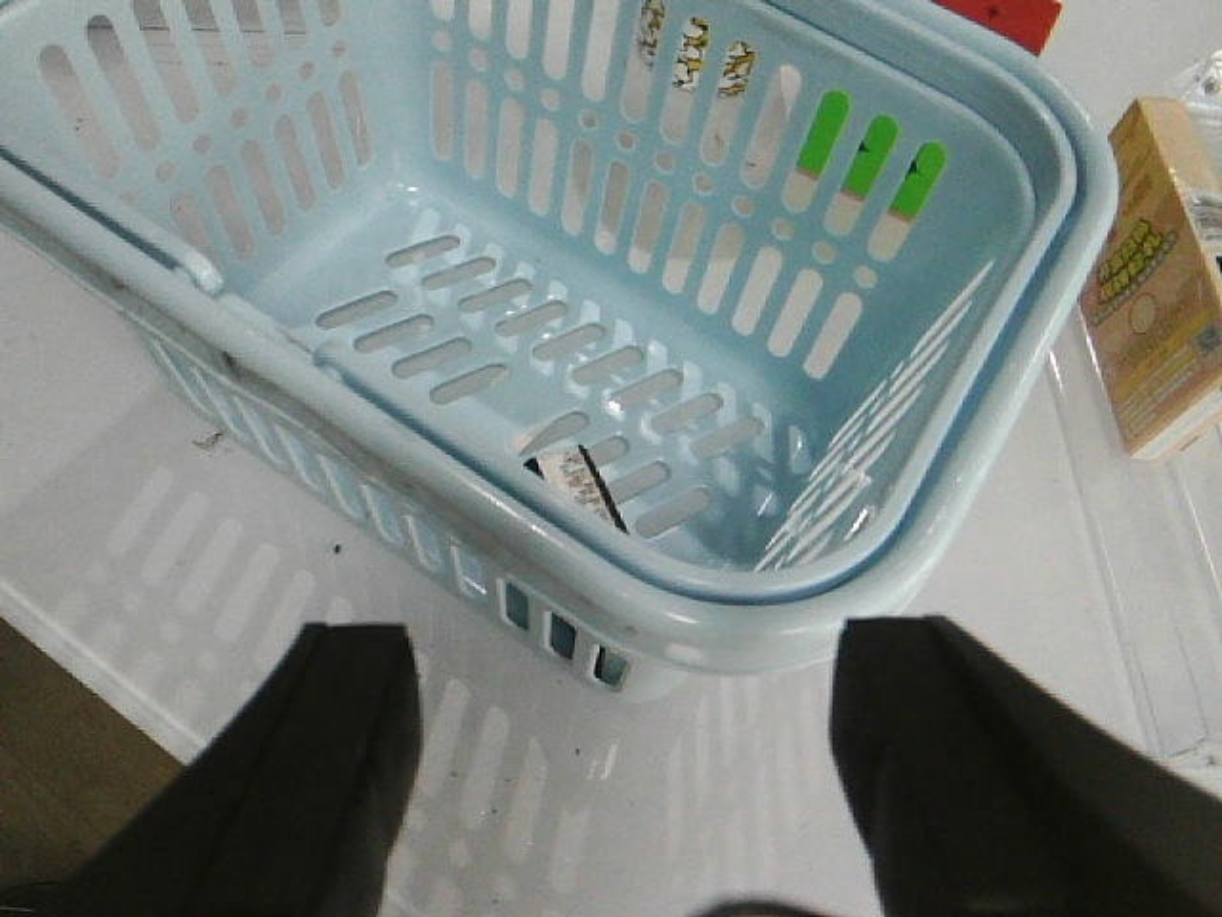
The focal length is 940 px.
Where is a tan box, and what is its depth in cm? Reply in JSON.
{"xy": [1152, 300], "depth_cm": 43.5}
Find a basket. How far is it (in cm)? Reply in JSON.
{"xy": [757, 253], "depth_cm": 39.3}
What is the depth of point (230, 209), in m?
0.393
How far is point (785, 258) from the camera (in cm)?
38.6
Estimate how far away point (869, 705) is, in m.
0.098
